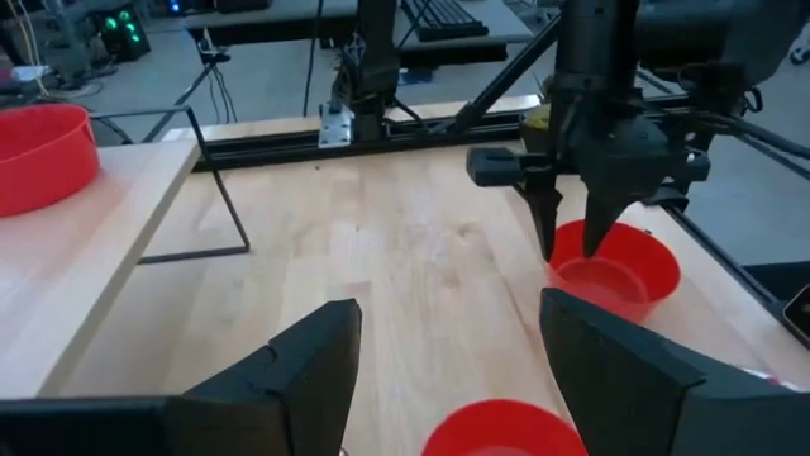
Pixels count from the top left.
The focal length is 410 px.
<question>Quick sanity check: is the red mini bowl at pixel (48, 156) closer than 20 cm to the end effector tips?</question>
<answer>no</answer>
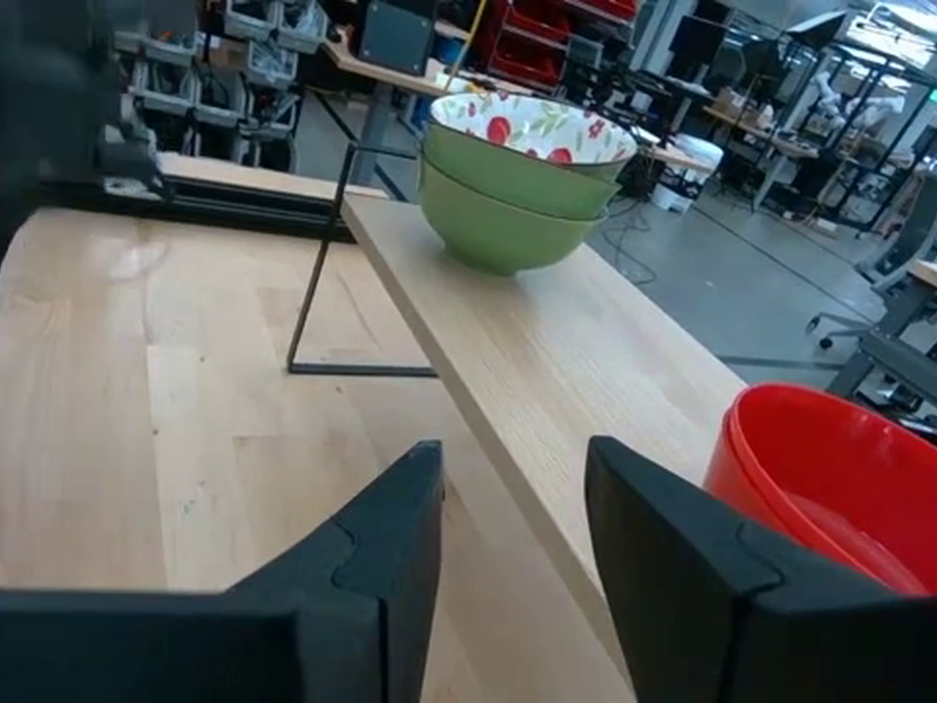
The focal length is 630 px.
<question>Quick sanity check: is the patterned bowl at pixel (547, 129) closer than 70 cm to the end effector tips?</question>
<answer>yes</answer>
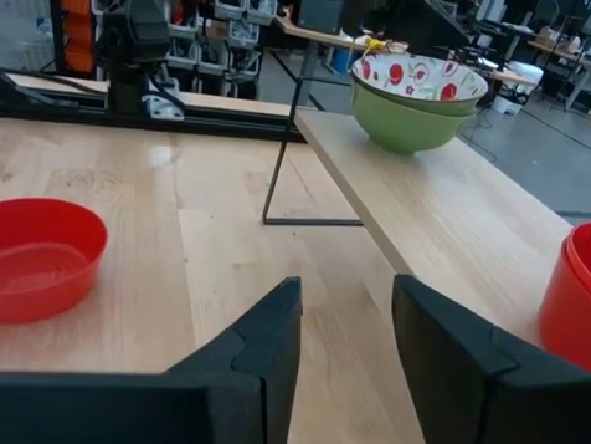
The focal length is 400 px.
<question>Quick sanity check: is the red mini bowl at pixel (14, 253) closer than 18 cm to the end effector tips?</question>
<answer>no</answer>
